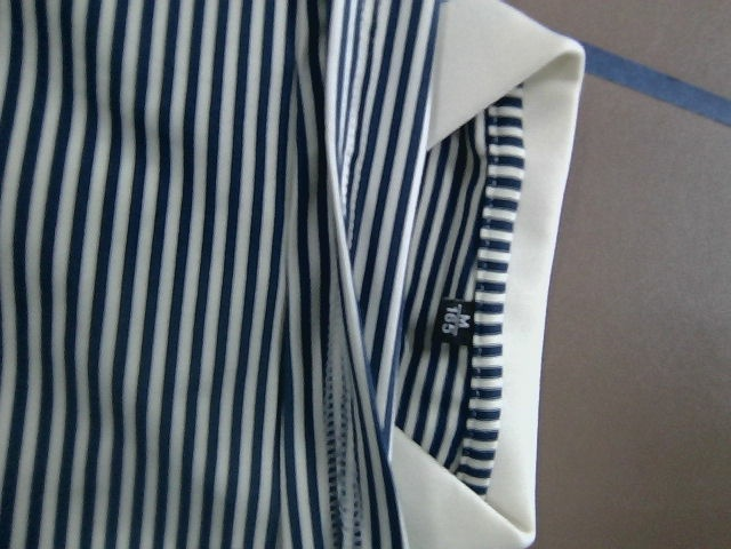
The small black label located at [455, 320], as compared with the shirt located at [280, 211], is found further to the right in the image.
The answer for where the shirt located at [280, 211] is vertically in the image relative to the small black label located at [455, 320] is up.
